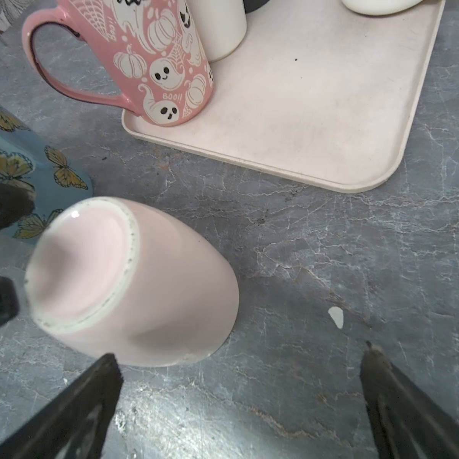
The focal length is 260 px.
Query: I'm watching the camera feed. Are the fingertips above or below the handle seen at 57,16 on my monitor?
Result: below
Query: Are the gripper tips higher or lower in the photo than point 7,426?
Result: higher
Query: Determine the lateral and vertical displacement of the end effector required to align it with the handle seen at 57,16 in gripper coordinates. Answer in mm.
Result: left: 124 mm and up: 125 mm
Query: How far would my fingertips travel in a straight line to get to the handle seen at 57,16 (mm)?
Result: roughly 238 mm
